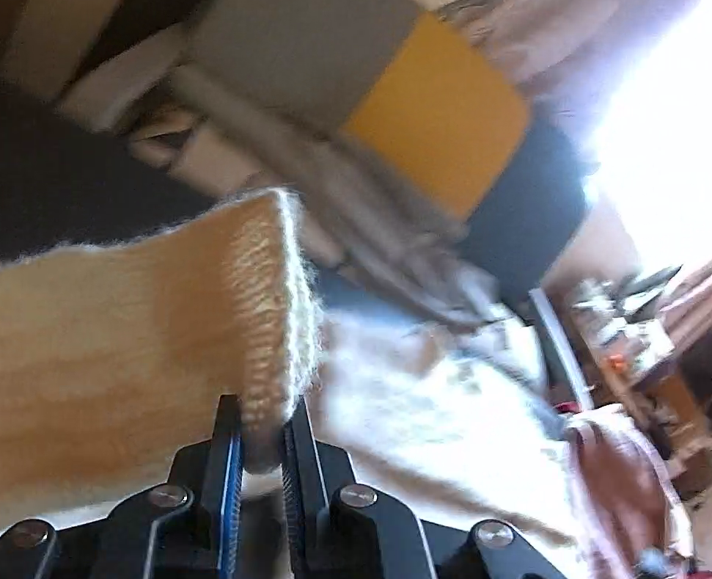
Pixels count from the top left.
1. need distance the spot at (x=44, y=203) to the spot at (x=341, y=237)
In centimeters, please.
55.2 cm
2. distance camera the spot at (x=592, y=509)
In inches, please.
22.7 in
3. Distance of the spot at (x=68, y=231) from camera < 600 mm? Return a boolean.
true
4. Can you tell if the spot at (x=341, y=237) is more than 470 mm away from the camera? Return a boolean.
true
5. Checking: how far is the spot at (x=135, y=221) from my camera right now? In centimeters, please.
35.5 cm
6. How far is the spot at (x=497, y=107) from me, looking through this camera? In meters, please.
1.012 m
